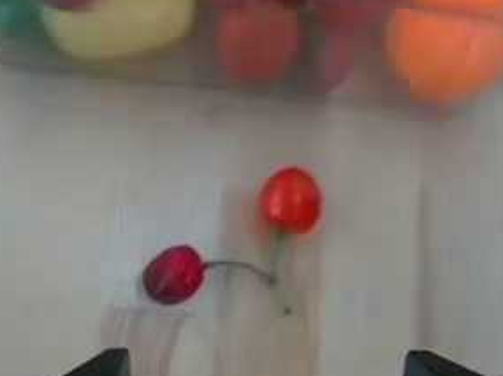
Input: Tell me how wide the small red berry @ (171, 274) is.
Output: roughly 2.1 centimetres
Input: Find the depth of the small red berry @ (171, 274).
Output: roughly 19.6 centimetres
